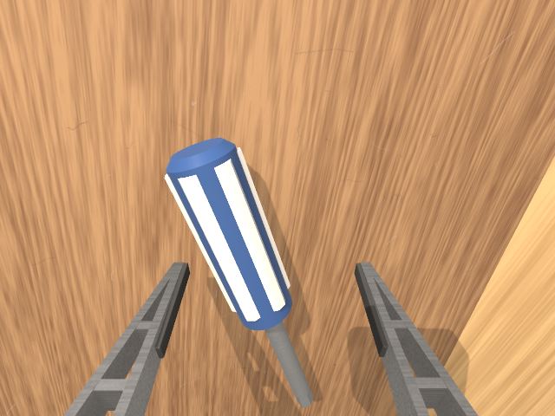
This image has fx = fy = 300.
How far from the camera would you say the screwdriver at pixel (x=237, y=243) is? Approximately 10.2 cm.
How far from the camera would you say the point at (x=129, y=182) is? Approximately 11.2 cm.
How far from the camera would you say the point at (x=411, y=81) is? Approximately 11.2 cm.
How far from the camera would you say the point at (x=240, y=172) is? Approximately 9.8 cm.
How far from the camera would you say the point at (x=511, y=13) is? Approximately 10.7 cm.
